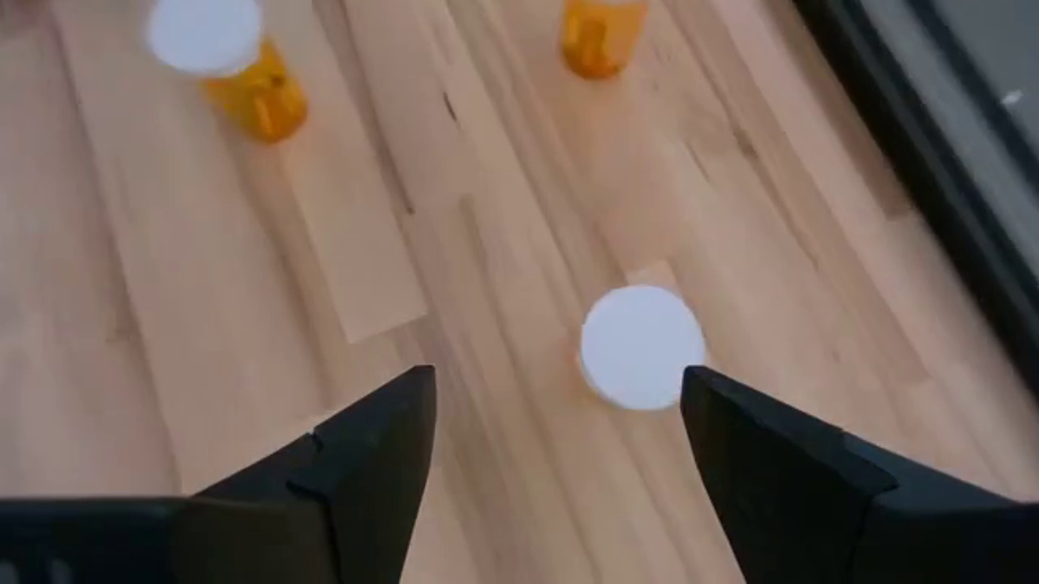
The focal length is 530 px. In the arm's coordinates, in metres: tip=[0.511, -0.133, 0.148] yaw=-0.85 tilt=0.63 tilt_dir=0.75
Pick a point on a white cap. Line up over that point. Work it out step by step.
White cap: pixel (640, 333)
Spot straight below the gripper: (543, 416)
Gap right in the image ≈ 0.034 m
Gap up in the image ≈ 0.027 m
Image right, in the arm's axes = (cos(yaw), sin(yaw)) = (cos(-0.85), sin(-0.85)) = (0.660, -0.751)
Image up, in the arm's axes = (-sin(yaw), cos(yaw)) = (0.751, 0.660)
Move = gap right × image right + gap up × image up = 0.034 × (0.660, -0.751) + 0.027 × (0.751, 0.660) = (0.043, -0.008) m
Goal = tip + move = (0.511, -0.133) + (0.043, -0.008) = (0.554, -0.141) m
Length of the move = √(0.043² + (-0.008)²) = 0.044 m
Lined up to begin with (within 0.02 m)? 0.044 ≥ 0.02, so no
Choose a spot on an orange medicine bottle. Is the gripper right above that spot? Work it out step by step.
Orange medicine bottle: pixel (206, 39)
Spot straight below the gripper: (543, 416)
Gap right in the image ≈ -0.140 m
Gap up in the image ≈ 0.150 m
Image right, in the arm's axes = (cos(yaw), sin(yaw)) = (cos(-0.85), sin(-0.85)) = (0.660, -0.751)
Image up, in the arm's axes = (-sin(yaw), cos(yaw)) = (0.751, 0.660)
Move = gap right × image right + gap up × image up = -0.140 × (0.660, -0.751) + 0.150 × (0.751, 0.660) = (0.020, 0.204) m
Goal = tip + move = (0.511, -0.133) + (0.020, 0.204) = (0.531, 0.071) m
Length of the move = √(0.020² + 0.204²) = 0.205 m
Lined up (within 0.02 m)? 0.205 ≥ 0.02, so no
